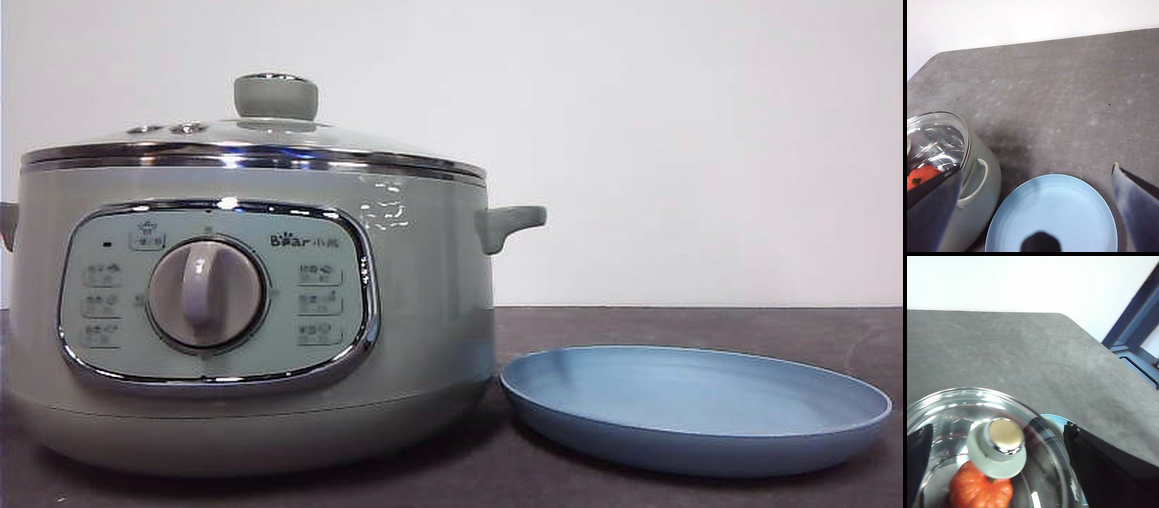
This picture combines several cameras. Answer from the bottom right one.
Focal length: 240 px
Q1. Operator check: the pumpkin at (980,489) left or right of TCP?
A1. left

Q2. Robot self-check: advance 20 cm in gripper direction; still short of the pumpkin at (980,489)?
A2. no

